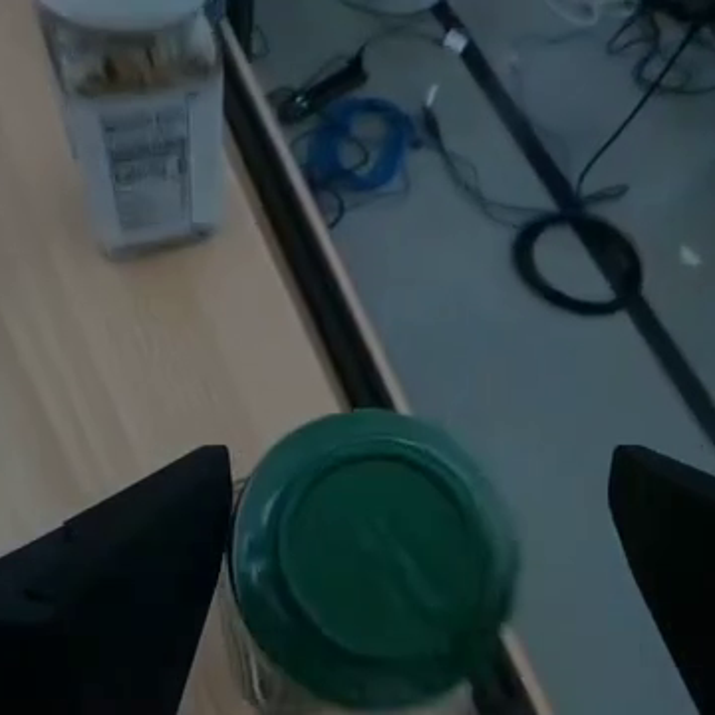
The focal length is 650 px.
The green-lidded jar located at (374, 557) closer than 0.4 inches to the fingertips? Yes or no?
no

